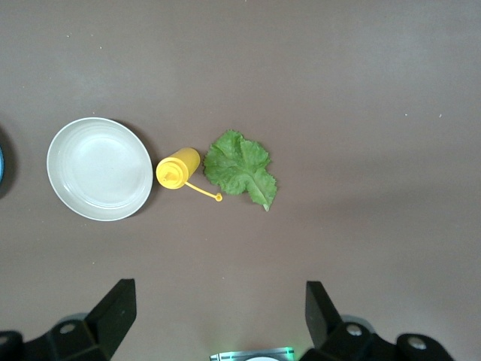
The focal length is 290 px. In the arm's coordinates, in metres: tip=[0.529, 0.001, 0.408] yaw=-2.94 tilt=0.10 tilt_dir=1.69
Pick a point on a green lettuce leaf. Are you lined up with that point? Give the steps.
Green lettuce leaf: pixel (236, 161)
Going straight down, the gripper lands at: (236, 168)
Offset right in the picture ≈ 0.000 m
Offset up in the picture ≈ 0.013 m
Picture right, in the arm's axes = (cos(yaw), sin(yaw)) = (cos(-2.94), sin(-2.94)) = (-0.980, -0.200)
Picture up, in the arm's axes = (-sin(yaw), cos(yaw)) = (0.200, -0.980)
Move = offset right × picture right + offset up × picture up = 0.000 × (-0.980, -0.200) + 0.013 × (0.200, -0.980) = (0.003, -0.013) m
New position = tip + move = (0.529, 0.001) + (0.003, -0.013) = (0.532, -0.012) m
Length of the move = √(0.003² + (-0.013)²) = 0.013 m
Lined up (within 0.02 m)? 0.013 < 0.02, so yes
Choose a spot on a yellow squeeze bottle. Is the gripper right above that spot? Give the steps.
Yellow squeeze bottle: pixel (176, 168)
Going straight down, the gripper lands at: (236, 168)
Offset right in the picture ≈ -0.082 m
Offset up in the picture ≈ 0.024 m
Picture right, in the arm's axes = (cos(yaw), sin(yaw)) = (cos(-2.94), sin(-2.94)) = (-0.980, -0.200)
Picture up, in the arm's axes = (-sin(yaw), cos(yaw)) = (0.200, -0.980)
Move = offset right × picture right + offset up × picture up = -0.082 × (-0.980, -0.200) + 0.024 × (0.200, -0.980) = (0.085, -0.007) m
New position = tip + move = (0.529, 0.001) + (0.085, -0.007) = (0.614, -0.006) m
Length of the move = √(0.085² + (-0.007)²) = 0.085 m
Lined up (within 0.02 m)? 0.085 ≥ 0.02, so no
